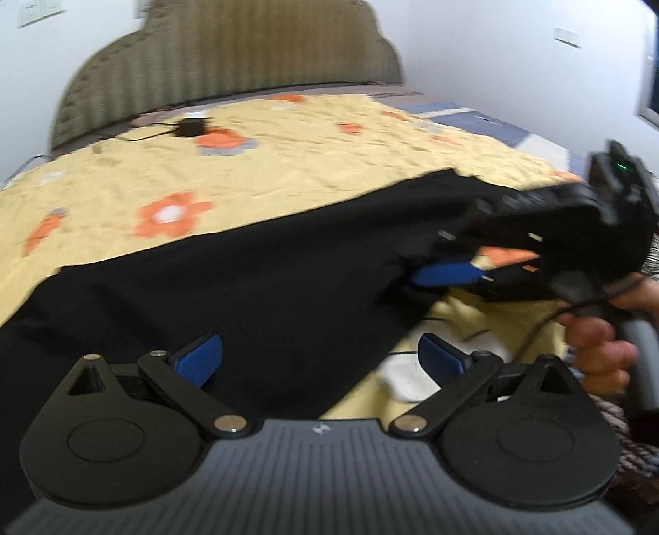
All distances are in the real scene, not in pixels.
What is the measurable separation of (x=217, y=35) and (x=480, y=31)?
1.694m

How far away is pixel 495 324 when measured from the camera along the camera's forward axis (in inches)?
8.40

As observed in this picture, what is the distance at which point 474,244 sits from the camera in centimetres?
18.2

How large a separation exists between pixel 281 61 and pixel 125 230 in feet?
4.196

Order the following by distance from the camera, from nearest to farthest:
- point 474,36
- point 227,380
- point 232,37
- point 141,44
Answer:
point 227,380
point 141,44
point 232,37
point 474,36

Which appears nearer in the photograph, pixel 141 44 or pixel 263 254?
pixel 263 254

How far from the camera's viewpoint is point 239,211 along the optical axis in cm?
32.1

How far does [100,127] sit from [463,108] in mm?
1675

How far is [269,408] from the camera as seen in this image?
155 mm

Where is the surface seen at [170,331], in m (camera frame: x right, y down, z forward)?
(-0.099, 0.046, 0.182)

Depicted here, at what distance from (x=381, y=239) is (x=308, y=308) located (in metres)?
0.110

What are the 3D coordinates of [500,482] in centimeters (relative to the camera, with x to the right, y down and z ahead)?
(3.2, 4.0, 3.8)

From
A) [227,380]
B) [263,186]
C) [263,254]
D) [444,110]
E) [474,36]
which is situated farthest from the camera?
[474,36]

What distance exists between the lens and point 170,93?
926 mm

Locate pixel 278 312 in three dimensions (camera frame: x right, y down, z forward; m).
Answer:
(-0.029, 0.035, 0.208)

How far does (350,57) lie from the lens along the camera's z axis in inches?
58.74

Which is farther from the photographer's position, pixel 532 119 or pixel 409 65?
pixel 409 65

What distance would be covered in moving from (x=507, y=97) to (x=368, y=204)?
1999 millimetres

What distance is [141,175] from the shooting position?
15.39 inches

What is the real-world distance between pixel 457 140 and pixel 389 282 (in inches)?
22.03

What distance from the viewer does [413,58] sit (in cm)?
186.2

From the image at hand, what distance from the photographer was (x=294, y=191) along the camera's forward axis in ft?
1.192

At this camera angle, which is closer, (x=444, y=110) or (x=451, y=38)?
(x=444, y=110)
